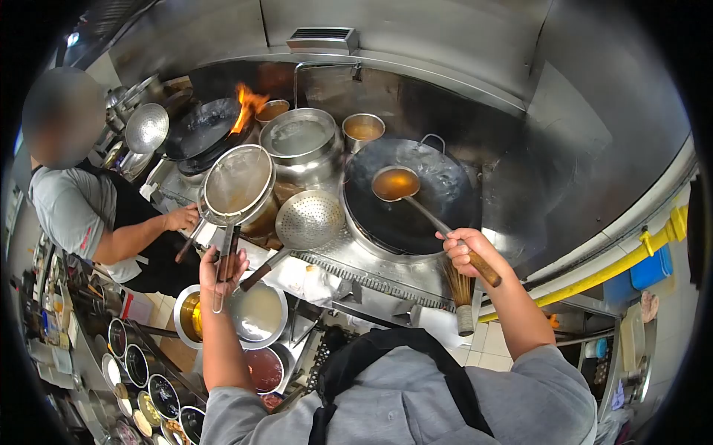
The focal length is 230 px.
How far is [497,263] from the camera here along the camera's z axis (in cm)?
35.9

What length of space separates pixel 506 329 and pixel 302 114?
0.998 m

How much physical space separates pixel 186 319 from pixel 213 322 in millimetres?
580

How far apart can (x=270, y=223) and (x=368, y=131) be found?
56.3cm

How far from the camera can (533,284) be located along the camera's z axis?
46.0 cm

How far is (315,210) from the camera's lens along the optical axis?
81.3 centimetres

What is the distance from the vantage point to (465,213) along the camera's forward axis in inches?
29.48

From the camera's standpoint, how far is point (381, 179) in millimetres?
674

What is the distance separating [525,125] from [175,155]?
4.889ft

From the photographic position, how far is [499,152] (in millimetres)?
766

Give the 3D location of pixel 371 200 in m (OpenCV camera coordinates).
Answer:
(0.047, -0.100, 0.728)

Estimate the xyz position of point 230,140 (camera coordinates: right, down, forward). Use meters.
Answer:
(-0.552, -0.398, 0.829)

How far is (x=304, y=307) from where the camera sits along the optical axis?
4.743 feet

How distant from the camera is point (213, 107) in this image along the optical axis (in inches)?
34.84

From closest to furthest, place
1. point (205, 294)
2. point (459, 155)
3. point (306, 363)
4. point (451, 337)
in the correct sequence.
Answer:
1. point (205, 294)
2. point (451, 337)
3. point (459, 155)
4. point (306, 363)

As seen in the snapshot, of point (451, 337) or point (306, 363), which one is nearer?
point (451, 337)

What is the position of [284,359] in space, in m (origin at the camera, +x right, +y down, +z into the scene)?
(-0.291, 0.518, 0.786)

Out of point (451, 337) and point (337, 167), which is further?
point (337, 167)

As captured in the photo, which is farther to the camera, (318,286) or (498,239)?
(498,239)

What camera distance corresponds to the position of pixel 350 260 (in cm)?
76.3

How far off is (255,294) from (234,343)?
0.548 metres

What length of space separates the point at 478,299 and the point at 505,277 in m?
0.350

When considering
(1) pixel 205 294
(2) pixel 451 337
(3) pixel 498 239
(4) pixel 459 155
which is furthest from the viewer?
(4) pixel 459 155
